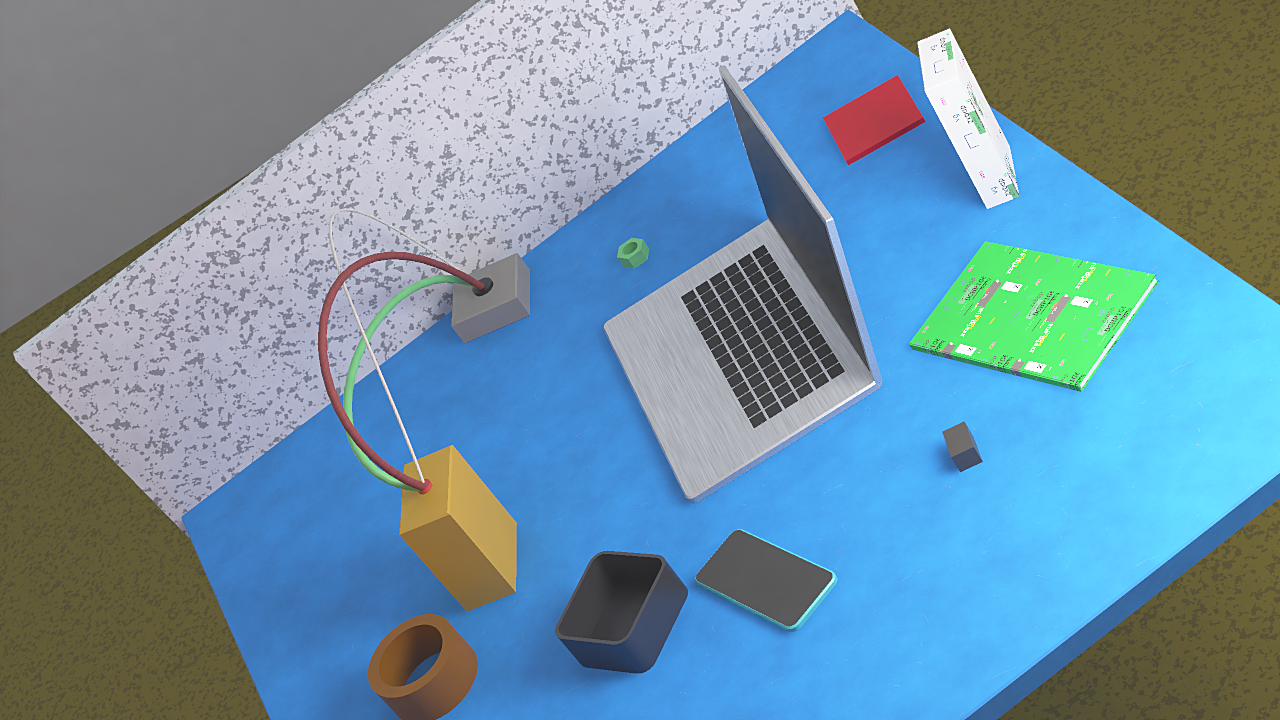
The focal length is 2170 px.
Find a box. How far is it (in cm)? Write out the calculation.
Location: (967, 118)
Opposite edges: (926, 38), (1009, 200)
Span in the image = sqrt((1009 - 926)^2 + (200 - 38)^2) = 182 px
True span ≈ 19.5 cm
Depth = focal length * true span / span in the image = 2170 * 19.5 / 182 = 232.5 cm
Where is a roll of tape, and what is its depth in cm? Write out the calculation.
Location: (409, 655)
Opposite edges: (387, 703), (459, 634)
Span in the image = sqrt((459 - 387)^2 + (703 - 634)^2) = 100 px
True span ≈ 9.9 cm
Depth = focal length * true span / span in the image = 2170 * 9.9 / 100 = 214.8 cm
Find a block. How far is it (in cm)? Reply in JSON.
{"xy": [962, 446], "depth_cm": 206.6}
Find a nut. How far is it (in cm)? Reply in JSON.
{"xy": [633, 253], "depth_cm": 254.7}
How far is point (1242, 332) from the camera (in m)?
2.025
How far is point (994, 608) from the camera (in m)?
1.944
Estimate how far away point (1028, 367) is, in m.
2.116
